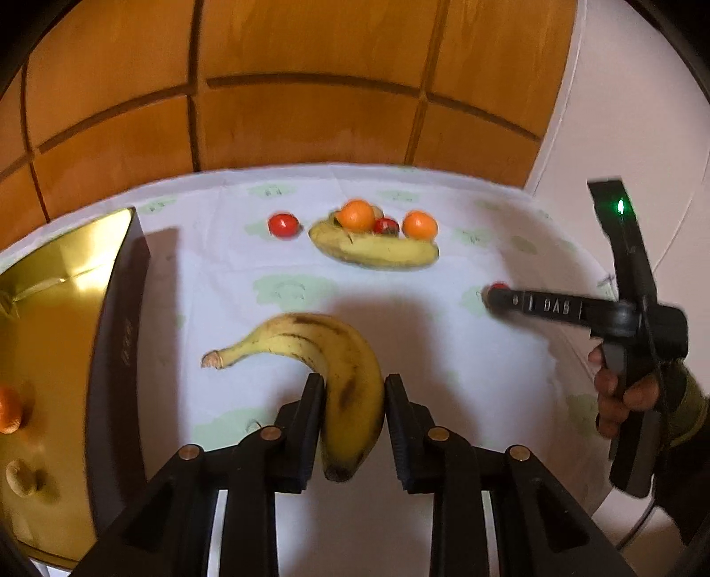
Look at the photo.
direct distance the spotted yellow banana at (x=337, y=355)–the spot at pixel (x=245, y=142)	41.6 centimetres
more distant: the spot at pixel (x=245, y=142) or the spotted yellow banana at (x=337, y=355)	the spot at pixel (x=245, y=142)
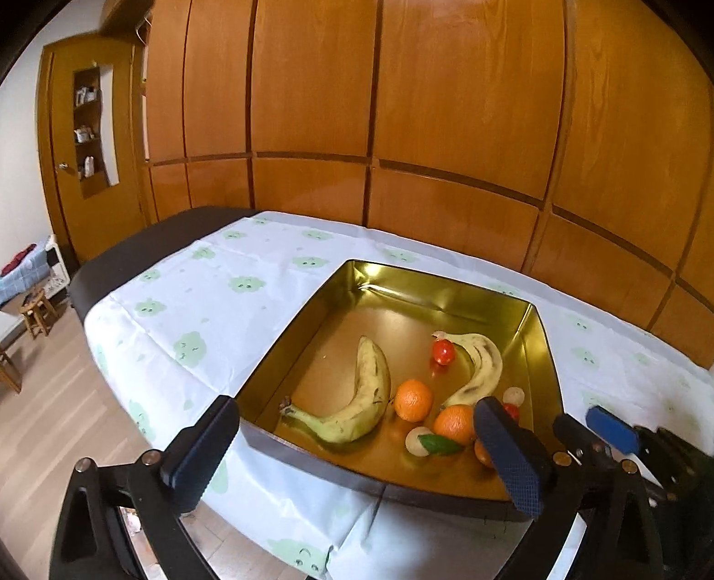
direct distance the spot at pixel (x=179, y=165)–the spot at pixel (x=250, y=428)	112.4 centimetres
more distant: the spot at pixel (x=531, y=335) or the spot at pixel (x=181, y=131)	the spot at pixel (x=181, y=131)
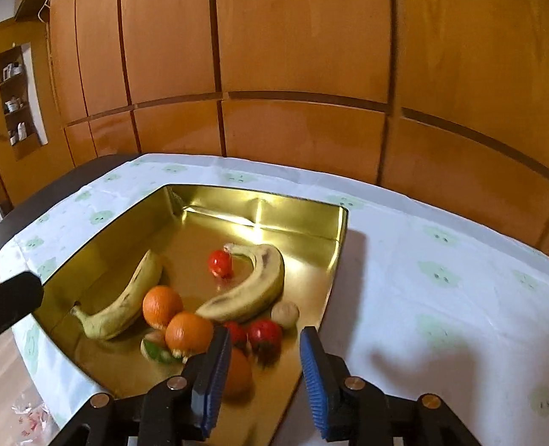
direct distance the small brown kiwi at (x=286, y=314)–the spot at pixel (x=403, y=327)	12.3 centimetres
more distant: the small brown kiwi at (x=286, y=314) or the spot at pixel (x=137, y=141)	the spot at pixel (x=137, y=141)
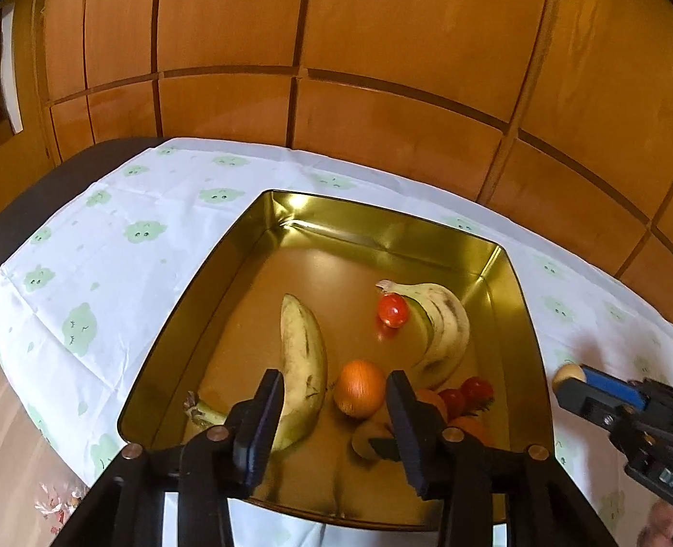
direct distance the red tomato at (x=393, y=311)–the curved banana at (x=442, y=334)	4.6 centimetres
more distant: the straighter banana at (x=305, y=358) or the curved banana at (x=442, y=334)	the curved banana
